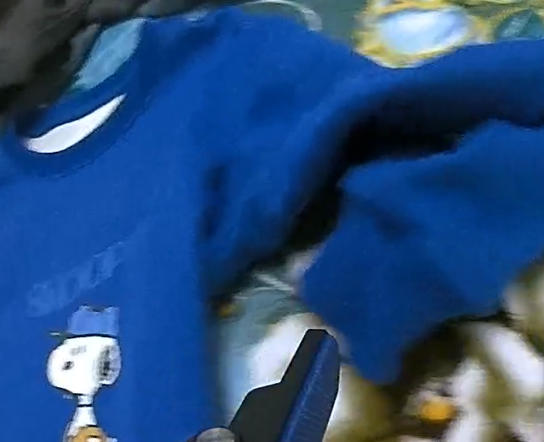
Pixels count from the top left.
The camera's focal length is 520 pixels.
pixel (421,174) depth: 160 millimeters
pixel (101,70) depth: 397 millimeters
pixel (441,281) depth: 157 millimeters
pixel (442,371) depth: 188 millimeters
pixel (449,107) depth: 162 millimeters
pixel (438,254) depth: 156 millimeters
